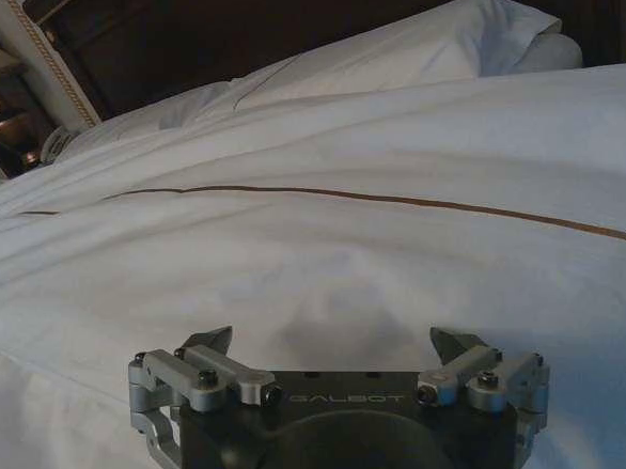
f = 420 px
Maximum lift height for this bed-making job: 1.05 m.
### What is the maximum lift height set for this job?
The maximum lift height is 1.05 m.

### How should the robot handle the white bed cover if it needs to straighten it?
Pinch a fold of the fabric gently and pull it slowly so it doesn't snag or tear.

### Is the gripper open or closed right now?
It is open, with its two fingers spread well apart.

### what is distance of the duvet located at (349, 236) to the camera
27.0 cm.

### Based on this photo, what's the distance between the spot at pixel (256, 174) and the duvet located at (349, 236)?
13.0 cm.

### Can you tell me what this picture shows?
A robot gripper is held over a bed with white bedding trimmed with a thin brown line, with white pillows and a dark headboard behind.

